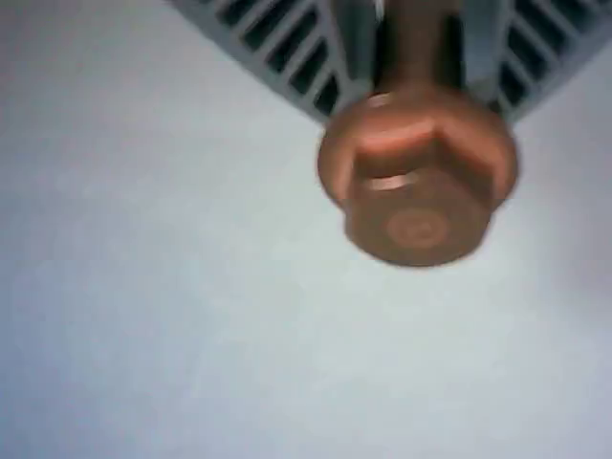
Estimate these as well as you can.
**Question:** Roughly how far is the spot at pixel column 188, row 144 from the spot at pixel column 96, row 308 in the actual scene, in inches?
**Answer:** ~3 inches

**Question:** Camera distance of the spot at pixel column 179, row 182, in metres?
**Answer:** Estimated at 0.16 metres.

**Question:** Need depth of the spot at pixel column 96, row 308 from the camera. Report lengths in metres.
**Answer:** Looks like 0.17 metres.

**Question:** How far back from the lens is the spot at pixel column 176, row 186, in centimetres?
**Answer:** I'd estimate 16 centimetres.

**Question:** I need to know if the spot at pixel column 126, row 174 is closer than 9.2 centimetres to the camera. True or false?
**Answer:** false

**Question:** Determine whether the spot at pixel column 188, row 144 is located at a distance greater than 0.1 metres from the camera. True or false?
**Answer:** true

